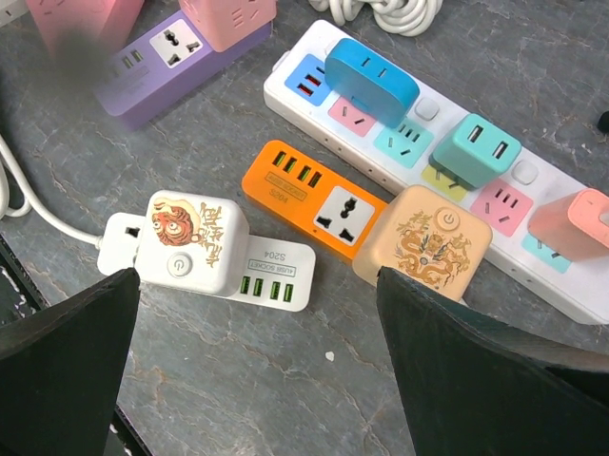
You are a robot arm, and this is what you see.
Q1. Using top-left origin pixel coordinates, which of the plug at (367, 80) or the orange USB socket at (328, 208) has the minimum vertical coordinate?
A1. the plug

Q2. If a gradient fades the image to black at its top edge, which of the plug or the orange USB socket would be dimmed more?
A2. the plug

